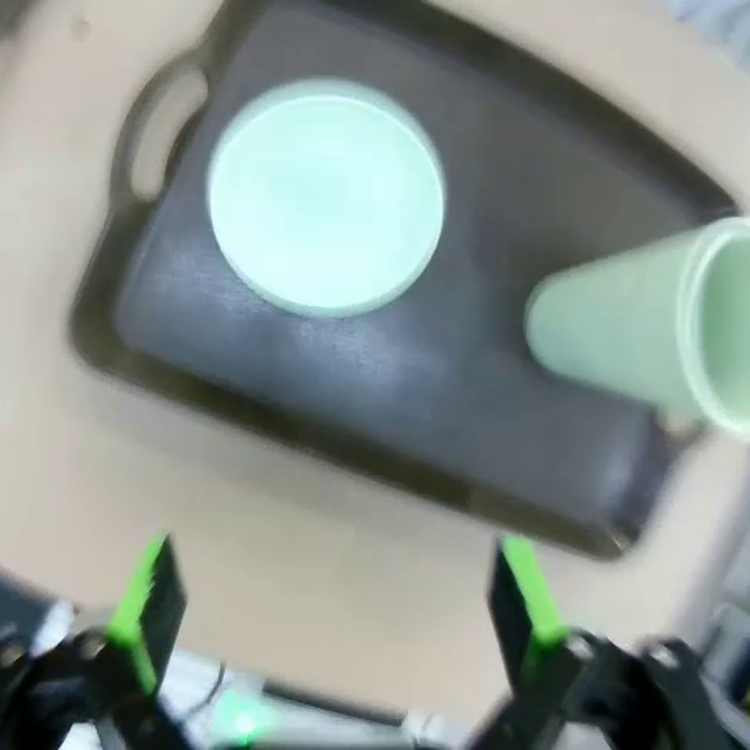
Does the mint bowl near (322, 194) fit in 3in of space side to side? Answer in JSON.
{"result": false}
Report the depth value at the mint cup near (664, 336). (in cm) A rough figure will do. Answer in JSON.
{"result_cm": 19}
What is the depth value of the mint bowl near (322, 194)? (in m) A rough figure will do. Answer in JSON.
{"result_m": 0.29}
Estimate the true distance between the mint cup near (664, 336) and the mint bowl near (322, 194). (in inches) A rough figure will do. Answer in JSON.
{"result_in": 7}
